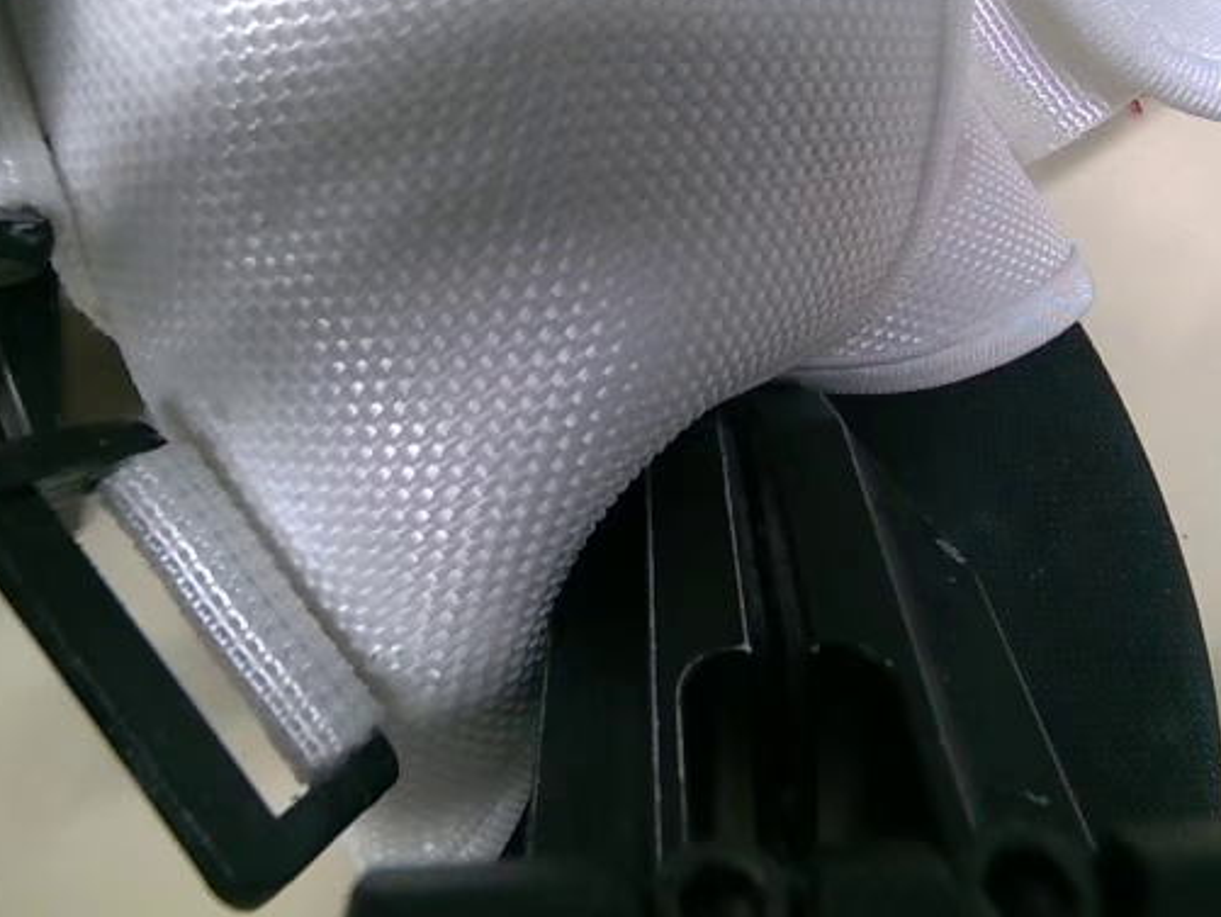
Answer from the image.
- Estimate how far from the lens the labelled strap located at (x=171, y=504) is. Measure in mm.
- 67 millimetres
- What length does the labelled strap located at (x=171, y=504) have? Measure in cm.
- 2.6 centimetres
